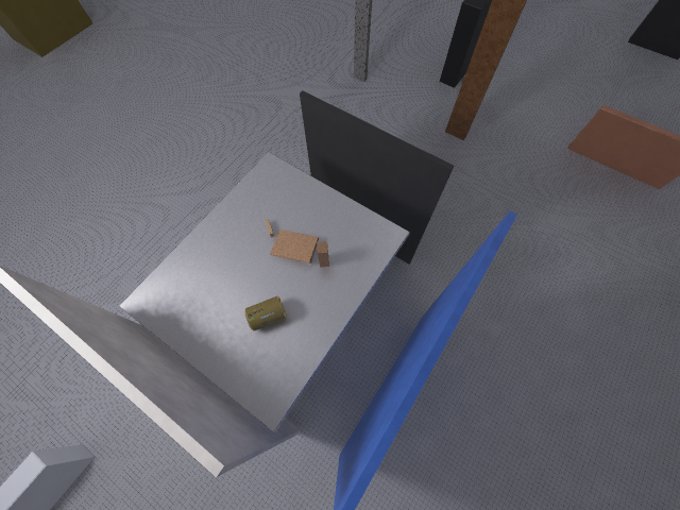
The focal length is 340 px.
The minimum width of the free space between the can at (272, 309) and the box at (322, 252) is 17 centimeters.
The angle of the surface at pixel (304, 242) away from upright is 82 deg.
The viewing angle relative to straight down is 24 deg.
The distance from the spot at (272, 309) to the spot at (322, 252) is 23 centimeters.
